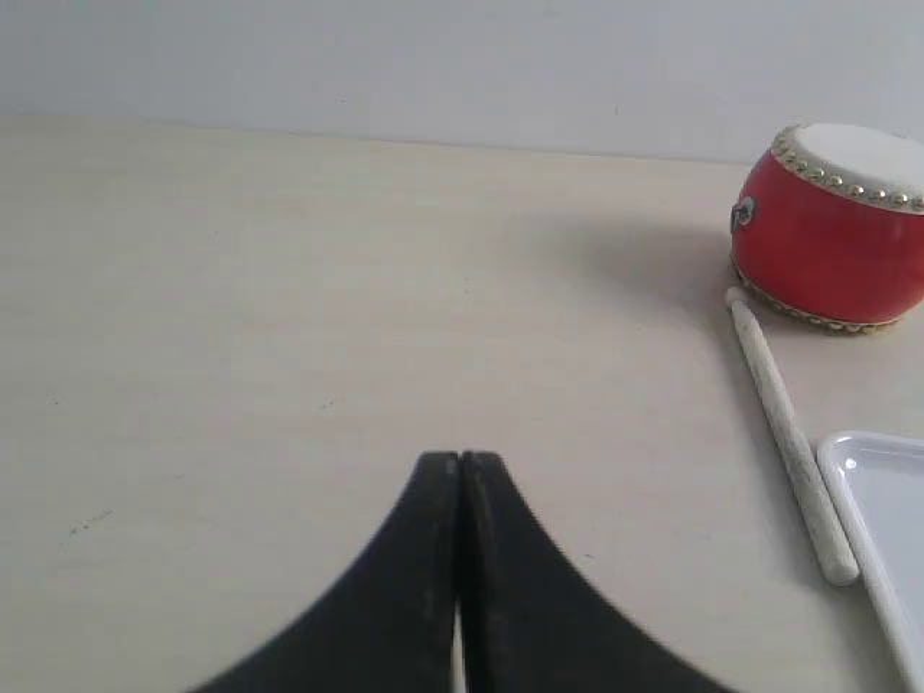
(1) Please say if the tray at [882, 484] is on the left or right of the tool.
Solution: right
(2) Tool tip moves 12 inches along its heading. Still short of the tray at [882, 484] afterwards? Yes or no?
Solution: no
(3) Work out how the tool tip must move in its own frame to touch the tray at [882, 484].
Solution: right by 8.4 inches / down by 5.4 inches / forward by 8.3 inches
